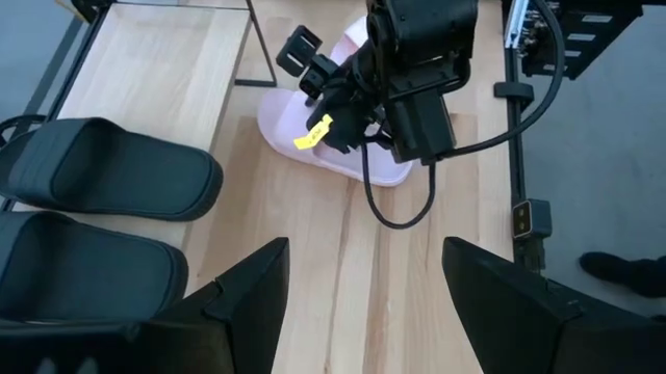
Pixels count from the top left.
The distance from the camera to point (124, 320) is 278 mm.
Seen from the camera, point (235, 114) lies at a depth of 555 mm.
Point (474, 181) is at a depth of 492 mm.
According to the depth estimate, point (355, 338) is 428 mm from the camera.
